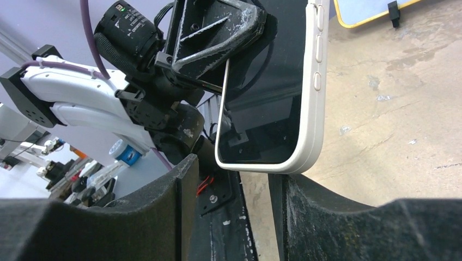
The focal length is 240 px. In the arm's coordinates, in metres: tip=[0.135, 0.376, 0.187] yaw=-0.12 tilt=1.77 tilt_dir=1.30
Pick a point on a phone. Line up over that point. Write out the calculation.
Phone: at (270, 132)
Where the gripper would land: (232, 158)
Error right in the image ≈ 0.038 m
Error up in the image ≈ -0.028 m (measured parallel to the ground, though from here the point appears above the landing spot)
Image right, in the arm's axes = (cos(yaw), sin(yaw)) = (cos(-0.12), sin(-0.12)) = (0.993, -0.120)
Image up, in the arm's axes = (-sin(yaw), cos(yaw)) = (0.120, 0.993)
Move = error right × image right + error up × image up = 0.038 × (0.993, -0.120) + (-0.028) × (0.120, 0.993) = (0.034, -0.032) m
New position = tip + move = (0.135, 0.376) + (0.034, -0.032) = (0.169, 0.344) m
Length of the move = √(0.034² + (-0.032)²) = 0.047 m
Already lined up (within 0.02 m)? 0.047 ≥ 0.02, so no
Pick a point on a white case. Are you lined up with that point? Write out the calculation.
White case: at (302, 160)
Where the gripper would land: (232, 158)
Error right in the image ≈ 0.046 m
Error up in the image ≈ -0.045 m
Image right, in the arm's axes = (cos(yaw), sin(yaw)) = (cos(-0.12), sin(-0.12)) = (0.993, -0.120)
Image up, in the arm's axes = (-sin(yaw), cos(yaw)) = (0.120, 0.993)
Move = error right × image right + error up × image up = 0.046 × (0.993, -0.120) + (-0.045) × (0.120, 0.993) = (0.040, -0.050) m
New position = tip + move = (0.135, 0.376) + (0.040, -0.050) = (0.175, 0.326) m
Length of the move = √(0.040² + (-0.050)²) = 0.064 m
Lined up (within 0.02 m)? 0.064 ≥ 0.02, so no
